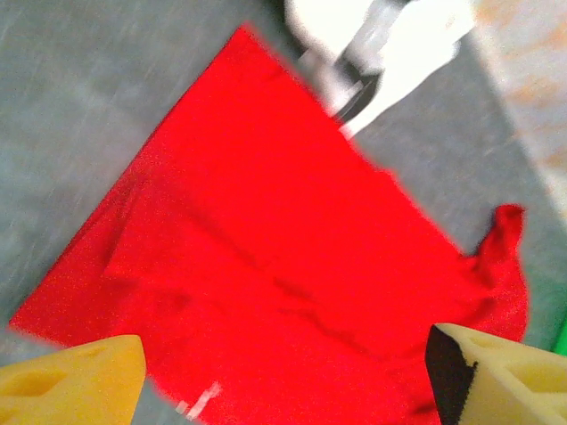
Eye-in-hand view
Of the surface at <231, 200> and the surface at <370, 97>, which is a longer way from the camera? The surface at <370, 97>.
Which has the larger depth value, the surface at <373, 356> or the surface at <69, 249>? The surface at <373, 356>.
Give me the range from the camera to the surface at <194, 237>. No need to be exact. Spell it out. Twenty-eight centimetres.
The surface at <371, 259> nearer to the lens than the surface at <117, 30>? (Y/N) N.
